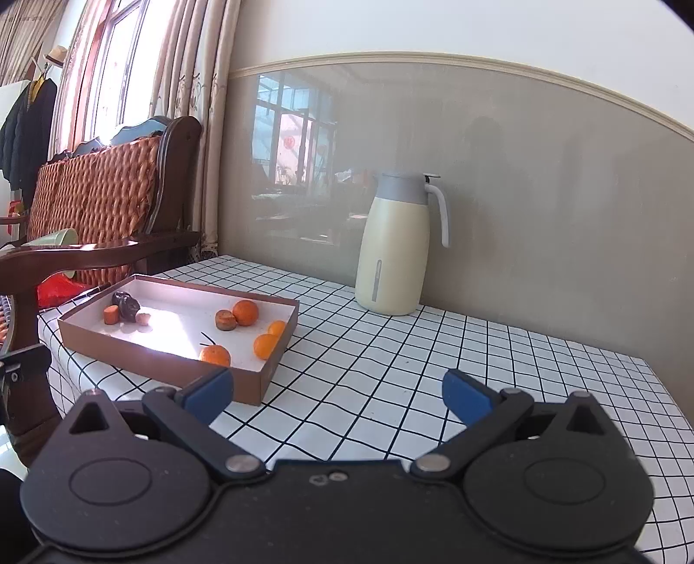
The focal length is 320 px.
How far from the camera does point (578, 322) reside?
56.6cm

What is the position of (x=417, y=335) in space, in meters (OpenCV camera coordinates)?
(0.134, 0.070, 0.548)

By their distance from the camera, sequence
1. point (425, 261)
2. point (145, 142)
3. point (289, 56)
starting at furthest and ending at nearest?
point (145, 142), point (289, 56), point (425, 261)

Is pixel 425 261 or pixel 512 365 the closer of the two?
pixel 512 365

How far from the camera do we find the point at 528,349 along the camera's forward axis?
0.523 meters

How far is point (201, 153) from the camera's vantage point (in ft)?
2.643

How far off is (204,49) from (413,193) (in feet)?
2.550

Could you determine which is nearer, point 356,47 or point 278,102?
point 356,47

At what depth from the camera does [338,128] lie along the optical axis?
2.263 ft

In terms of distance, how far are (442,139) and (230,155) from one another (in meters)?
0.579

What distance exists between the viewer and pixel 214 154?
2.659 ft

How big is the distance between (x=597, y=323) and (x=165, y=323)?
852 mm

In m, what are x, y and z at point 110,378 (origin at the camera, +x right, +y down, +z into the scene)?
(-0.284, 0.103, 0.319)

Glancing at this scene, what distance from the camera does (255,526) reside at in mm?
40

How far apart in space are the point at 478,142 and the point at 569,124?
0.712 ft

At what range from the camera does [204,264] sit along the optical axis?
78.4 centimetres

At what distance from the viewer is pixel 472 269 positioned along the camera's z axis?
2.125ft
